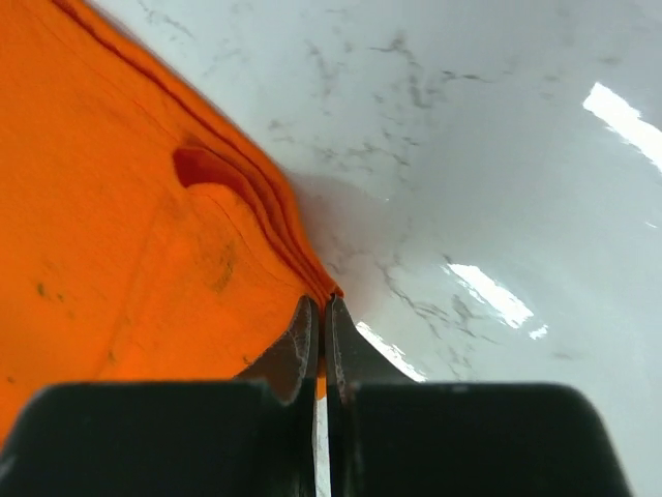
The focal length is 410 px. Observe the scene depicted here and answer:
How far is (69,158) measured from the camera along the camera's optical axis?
0.20 meters

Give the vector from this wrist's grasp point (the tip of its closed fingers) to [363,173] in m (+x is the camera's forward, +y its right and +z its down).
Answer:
(0.001, 0.015, -0.049)

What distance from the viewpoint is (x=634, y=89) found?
0.351 feet

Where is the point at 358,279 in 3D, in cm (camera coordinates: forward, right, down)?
(17.2, 1.2, 1.3)

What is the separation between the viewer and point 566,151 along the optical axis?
0.12m

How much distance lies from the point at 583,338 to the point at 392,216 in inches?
3.17

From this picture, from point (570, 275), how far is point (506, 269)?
0.02 m

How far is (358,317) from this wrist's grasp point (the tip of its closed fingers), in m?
0.04

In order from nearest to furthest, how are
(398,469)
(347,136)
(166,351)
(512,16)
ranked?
(398,469) → (512,16) → (347,136) → (166,351)

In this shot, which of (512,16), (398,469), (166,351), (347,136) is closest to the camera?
(398,469)

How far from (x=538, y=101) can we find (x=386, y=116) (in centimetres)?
4.6

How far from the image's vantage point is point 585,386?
15.0 cm

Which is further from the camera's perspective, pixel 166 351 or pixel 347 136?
pixel 166 351

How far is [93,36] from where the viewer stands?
0.17 m

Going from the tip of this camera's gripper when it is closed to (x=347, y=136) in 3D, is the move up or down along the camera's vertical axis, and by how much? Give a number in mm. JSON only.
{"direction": "up", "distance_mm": 62}

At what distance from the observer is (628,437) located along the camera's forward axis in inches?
6.02

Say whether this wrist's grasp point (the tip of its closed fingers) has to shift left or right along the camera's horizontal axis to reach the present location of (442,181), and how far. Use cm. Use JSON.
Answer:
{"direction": "right", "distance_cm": 4.1}

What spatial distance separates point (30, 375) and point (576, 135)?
1.335 feet

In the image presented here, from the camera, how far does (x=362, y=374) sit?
8.0 centimetres

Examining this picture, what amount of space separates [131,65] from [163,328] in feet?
0.46

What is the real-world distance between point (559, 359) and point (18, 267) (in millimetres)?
321

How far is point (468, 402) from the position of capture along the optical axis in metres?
0.03

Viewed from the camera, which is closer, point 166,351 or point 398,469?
point 398,469

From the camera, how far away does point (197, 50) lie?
0.16m

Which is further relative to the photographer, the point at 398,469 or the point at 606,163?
the point at 606,163

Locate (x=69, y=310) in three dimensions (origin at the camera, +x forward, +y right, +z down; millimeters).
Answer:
(267, -173, 40)

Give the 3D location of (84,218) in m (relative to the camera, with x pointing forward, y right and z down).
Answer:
(0.221, -0.135, -0.017)
